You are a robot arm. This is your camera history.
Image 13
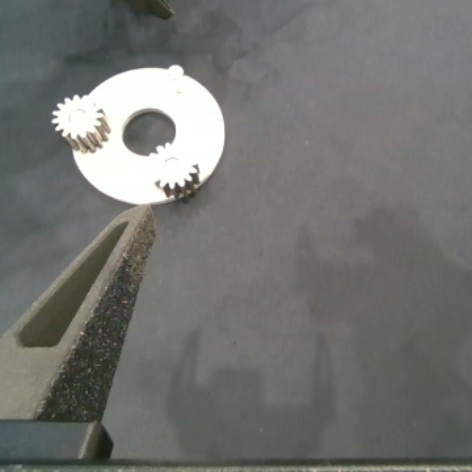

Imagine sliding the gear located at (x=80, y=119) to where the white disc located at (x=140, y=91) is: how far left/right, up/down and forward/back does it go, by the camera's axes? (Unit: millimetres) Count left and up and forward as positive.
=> (-44, +34, +27)
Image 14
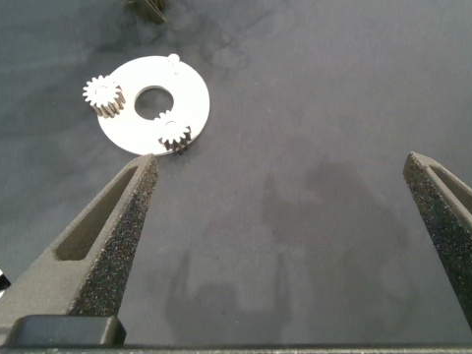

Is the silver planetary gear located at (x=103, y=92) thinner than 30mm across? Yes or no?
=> No
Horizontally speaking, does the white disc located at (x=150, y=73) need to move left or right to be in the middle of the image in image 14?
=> right
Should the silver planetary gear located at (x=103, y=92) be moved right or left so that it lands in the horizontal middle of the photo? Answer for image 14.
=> right
